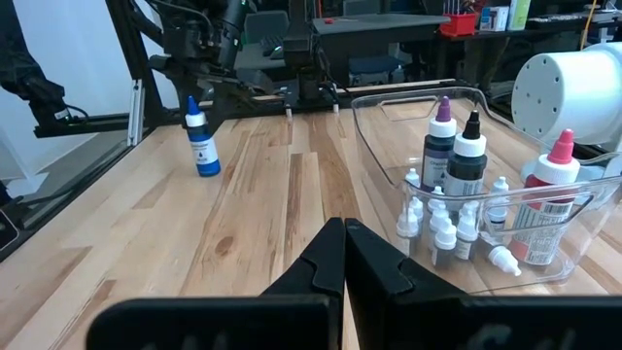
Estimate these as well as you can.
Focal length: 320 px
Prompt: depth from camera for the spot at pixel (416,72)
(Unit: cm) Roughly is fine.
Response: About 296 cm.

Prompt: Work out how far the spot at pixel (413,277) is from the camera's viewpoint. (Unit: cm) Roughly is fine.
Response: About 6 cm.

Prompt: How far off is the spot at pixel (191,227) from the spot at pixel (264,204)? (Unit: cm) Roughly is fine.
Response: About 9 cm.

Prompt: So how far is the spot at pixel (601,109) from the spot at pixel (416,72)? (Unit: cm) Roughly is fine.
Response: About 288 cm.

